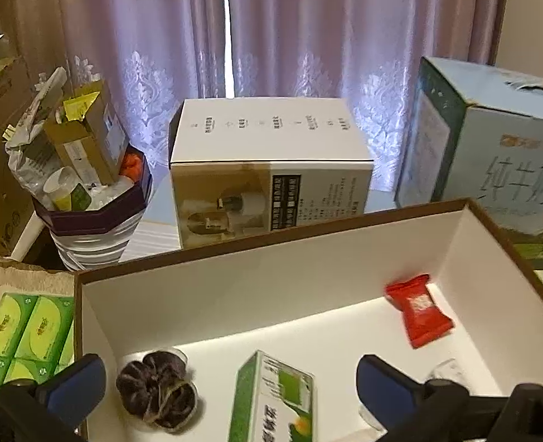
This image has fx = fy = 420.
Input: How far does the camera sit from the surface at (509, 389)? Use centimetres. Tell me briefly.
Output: Roughly 31.9 centimeters.
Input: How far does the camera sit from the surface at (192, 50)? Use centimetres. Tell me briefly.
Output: Roughly 118.3 centimeters.
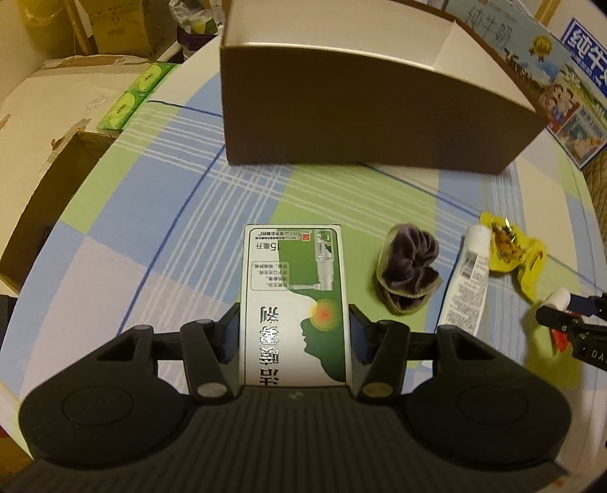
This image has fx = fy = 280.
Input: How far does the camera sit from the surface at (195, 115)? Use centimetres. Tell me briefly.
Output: Roughly 27.2 centimeters.
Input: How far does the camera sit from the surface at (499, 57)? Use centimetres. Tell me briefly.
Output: Roughly 24.7 centimeters.
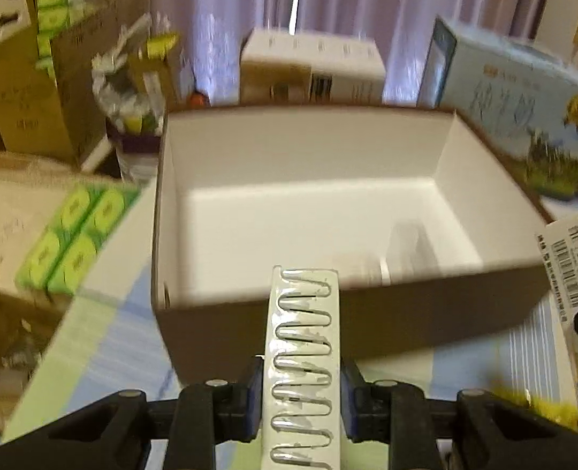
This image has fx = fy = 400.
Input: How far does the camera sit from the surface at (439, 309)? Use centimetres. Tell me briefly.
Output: Roughly 28.5 centimeters.
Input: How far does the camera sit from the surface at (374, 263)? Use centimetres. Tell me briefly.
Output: Roughly 42.0 centimeters.
